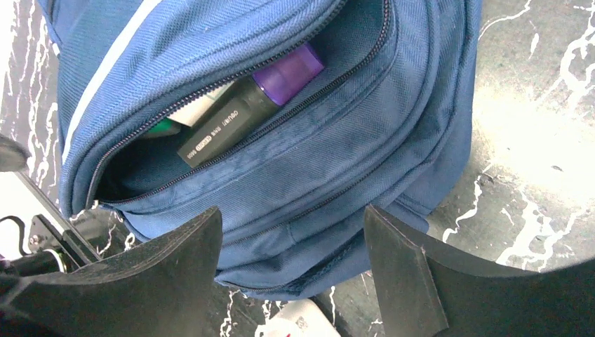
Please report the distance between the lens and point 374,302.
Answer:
Around 9 inches
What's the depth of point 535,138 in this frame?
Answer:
Around 7 inches
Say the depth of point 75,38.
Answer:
Around 8 inches
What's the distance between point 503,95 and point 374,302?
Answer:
Around 7 inches
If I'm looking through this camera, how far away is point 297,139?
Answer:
Around 7 inches
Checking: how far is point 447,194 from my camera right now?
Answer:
Around 8 inches
